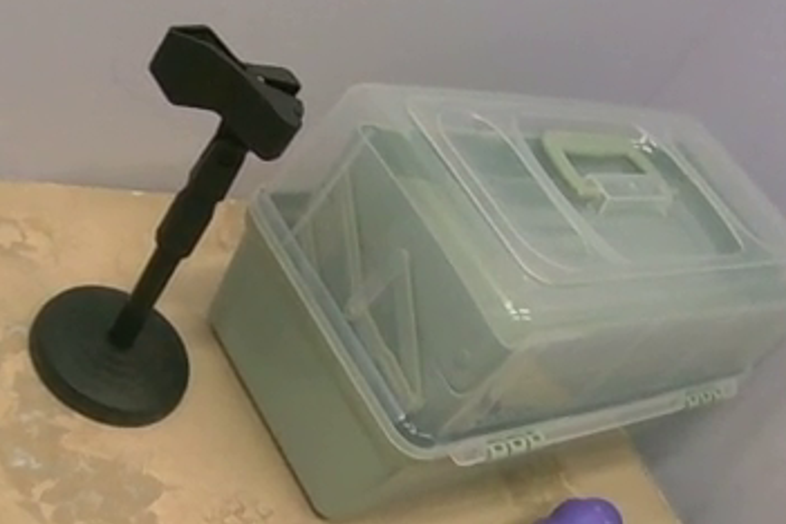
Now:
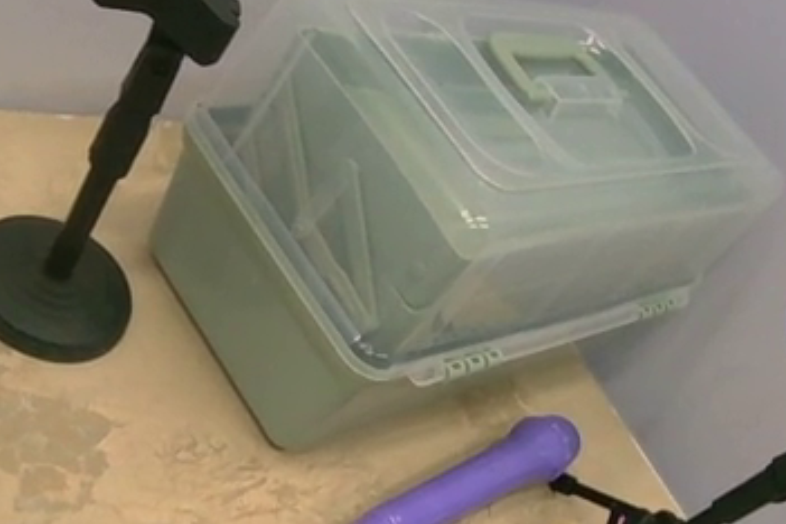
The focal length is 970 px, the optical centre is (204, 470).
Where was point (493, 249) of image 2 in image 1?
[536, 339]
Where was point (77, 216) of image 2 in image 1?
[141, 290]
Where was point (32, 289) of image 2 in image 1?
[96, 356]
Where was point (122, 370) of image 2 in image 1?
[176, 436]
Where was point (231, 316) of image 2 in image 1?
[283, 389]
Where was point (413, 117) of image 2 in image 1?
[463, 212]
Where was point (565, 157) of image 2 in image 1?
[611, 253]
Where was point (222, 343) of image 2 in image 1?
[274, 414]
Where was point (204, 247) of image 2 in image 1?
[261, 323]
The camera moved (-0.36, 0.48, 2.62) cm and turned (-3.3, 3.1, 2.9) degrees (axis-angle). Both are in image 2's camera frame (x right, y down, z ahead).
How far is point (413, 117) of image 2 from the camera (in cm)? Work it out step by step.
In image 1: (463, 212)
Lens distortion: small
Without the rotation = (463, 212) rotated by (3.3, -3.1, -2.9) degrees = (397, 143)
Parallax in y = 143 - 117 = 26 px
Pixels from centre = 143 - 470 = -327 px
Depth = (focal length * move down - pixels from centre * move ahead) / parallax = (970 * 0.48 - (-327) * 2.62) / 26 = (465.6 - (-856.74)) / 26 = 1322.34 / 26 = 50.9 cm
